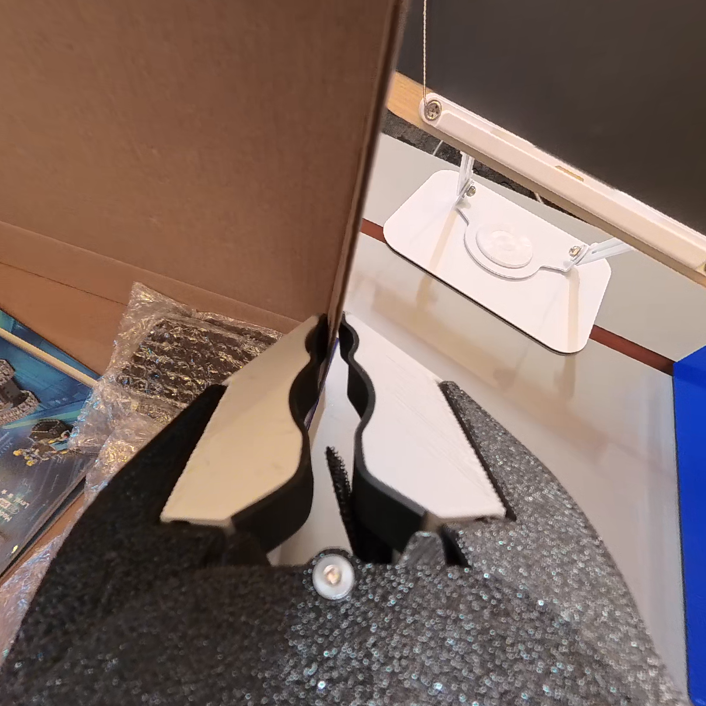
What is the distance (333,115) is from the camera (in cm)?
10.3

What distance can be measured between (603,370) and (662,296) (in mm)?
149

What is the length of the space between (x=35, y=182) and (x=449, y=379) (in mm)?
292

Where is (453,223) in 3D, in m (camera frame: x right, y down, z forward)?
(0.107, -0.141, 0.387)

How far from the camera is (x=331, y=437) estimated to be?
0.254 meters

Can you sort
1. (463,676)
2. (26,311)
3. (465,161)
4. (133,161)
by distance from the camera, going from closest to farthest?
(463,676) < (133,161) < (26,311) < (465,161)

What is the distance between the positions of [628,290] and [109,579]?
49.1 centimetres

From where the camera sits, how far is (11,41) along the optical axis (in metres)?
0.107

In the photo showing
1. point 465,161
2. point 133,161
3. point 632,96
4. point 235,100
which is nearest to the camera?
point 235,100

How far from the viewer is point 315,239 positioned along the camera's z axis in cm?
15.1

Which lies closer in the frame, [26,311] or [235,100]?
[235,100]

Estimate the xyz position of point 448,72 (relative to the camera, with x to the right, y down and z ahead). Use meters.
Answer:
(0.061, -0.181, 0.230)

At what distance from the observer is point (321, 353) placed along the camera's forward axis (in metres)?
0.128

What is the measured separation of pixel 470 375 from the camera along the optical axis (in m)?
0.305

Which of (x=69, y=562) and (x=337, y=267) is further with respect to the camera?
(x=337, y=267)

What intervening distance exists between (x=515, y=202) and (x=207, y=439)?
0.463 meters

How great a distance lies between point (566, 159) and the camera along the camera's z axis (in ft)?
0.741

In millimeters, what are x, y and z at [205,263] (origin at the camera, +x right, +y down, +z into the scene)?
(-82, -50, 192)

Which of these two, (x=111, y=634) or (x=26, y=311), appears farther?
(x=26, y=311)

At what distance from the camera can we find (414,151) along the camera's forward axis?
0.444m

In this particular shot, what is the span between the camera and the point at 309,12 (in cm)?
8.3

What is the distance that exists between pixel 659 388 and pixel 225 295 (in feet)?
1.275
